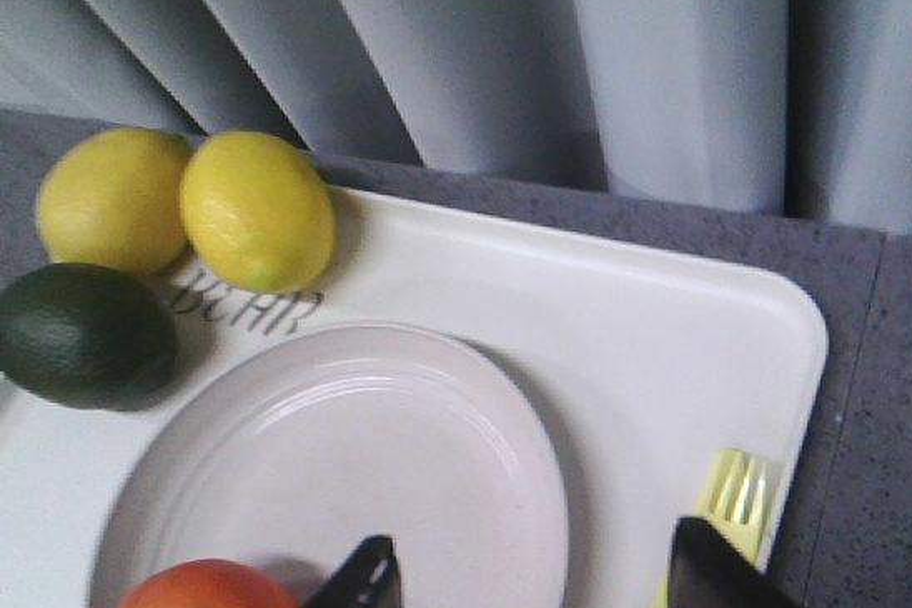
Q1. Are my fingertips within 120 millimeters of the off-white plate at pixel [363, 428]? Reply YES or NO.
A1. NO

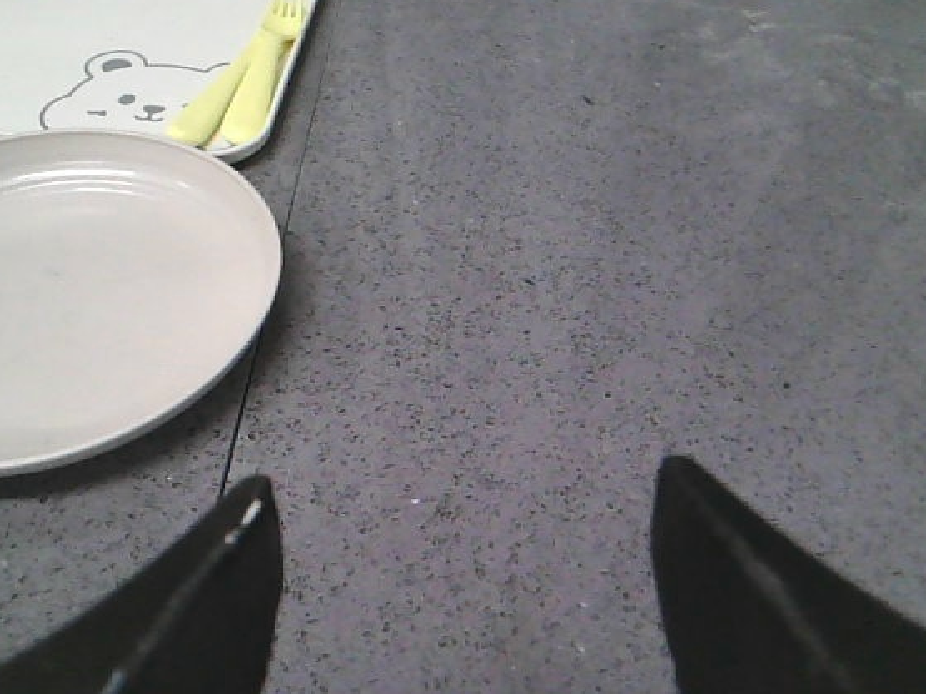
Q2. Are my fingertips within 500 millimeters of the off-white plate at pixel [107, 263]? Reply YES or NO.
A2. YES

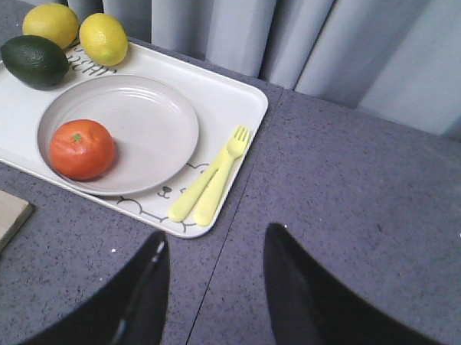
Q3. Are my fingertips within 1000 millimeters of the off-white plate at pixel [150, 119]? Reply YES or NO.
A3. YES

